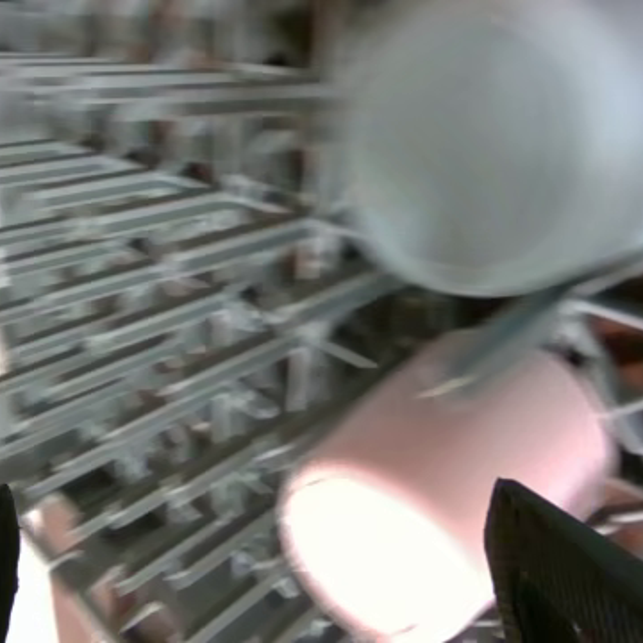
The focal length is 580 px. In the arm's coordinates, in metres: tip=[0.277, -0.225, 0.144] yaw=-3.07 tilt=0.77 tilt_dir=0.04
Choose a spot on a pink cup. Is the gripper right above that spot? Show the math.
Pink cup: pixel (383, 502)
Going straight down, the gripper lands at: (549, 313)
Offset right in the image ≈ -0.005 m
Offset up in the image ≈ -0.028 m
Image right, in the arm's axes = (cos(yaw), sin(yaw)) = (cos(-3.07), sin(-3.07)) = (-0.997, -0.072)
Image up, in the arm's axes = (-sin(yaw), cos(yaw)) = (0.072, -0.997)
Move = offset right · image right + offset up · image up = -0.005 · (-0.997, -0.072) + (-0.028) · (0.072, -0.997) = (0.003, 0.028) m
Target = tip + move = (0.277, -0.225) + (0.003, 0.028) = (0.280, -0.197) m
Distance to move = √(0.003² + 0.028²) = 0.028 m
Lined up (within 0.02 m)? 0.028 ≥ 0.02, so no
